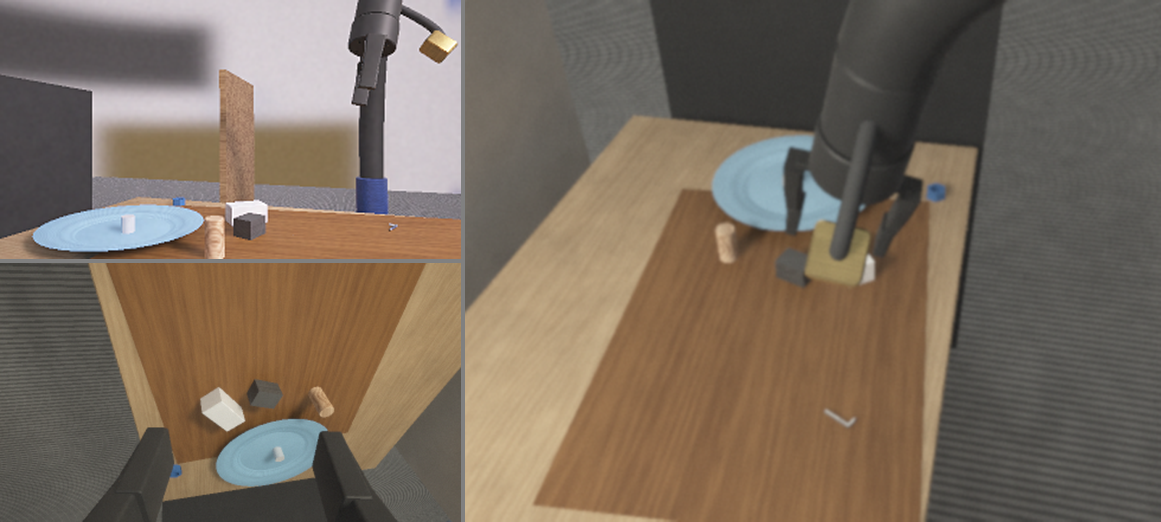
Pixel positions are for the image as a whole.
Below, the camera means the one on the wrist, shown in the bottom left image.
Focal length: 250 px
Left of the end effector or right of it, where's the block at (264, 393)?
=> Right.
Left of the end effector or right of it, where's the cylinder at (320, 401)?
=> Right.
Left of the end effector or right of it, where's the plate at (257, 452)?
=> Right.
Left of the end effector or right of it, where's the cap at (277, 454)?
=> Right.
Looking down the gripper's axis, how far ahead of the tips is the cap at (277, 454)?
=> 28.0 centimeters.
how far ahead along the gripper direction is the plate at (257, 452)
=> 28.9 centimeters.
